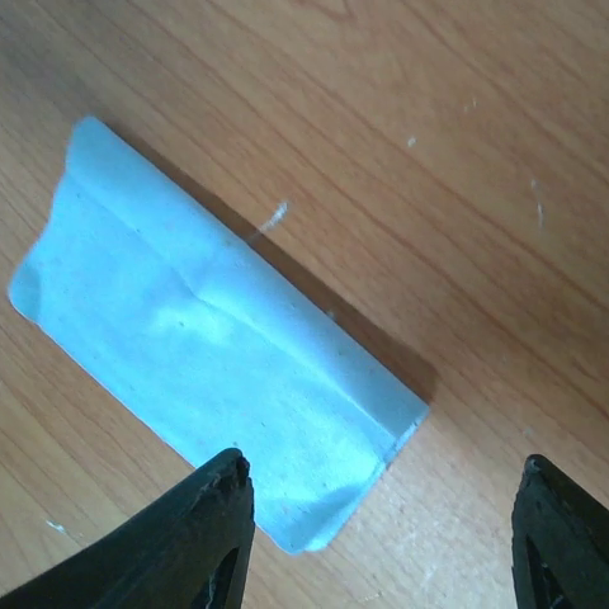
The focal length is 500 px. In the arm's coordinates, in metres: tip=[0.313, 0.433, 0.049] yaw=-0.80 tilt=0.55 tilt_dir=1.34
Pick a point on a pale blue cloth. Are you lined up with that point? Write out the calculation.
Pale blue cloth: at (202, 339)
Going straight down, the gripper lands at: (427, 424)
Error right in the image ≈ -0.068 m
Error up in the image ≈ 0.020 m
Image right, in the arm's axes = (cos(yaw), sin(yaw)) = (cos(-0.80), sin(-0.80)) = (0.697, -0.717)
Image up, in the arm's axes = (-sin(yaw), cos(yaw)) = (0.717, 0.697)
Move = error right × image right + error up × image up = -0.068 × (0.697, -0.717) + 0.020 × (0.717, 0.697) = (-0.033, 0.063) m
Target = tip + move = (0.313, 0.433) + (-0.033, 0.063) = (0.280, 0.496) m
Length of the move = √((-0.033)² + 0.063²) = 0.071 m
Lined up (within 0.02 m)? 0.071 ≥ 0.02, so no
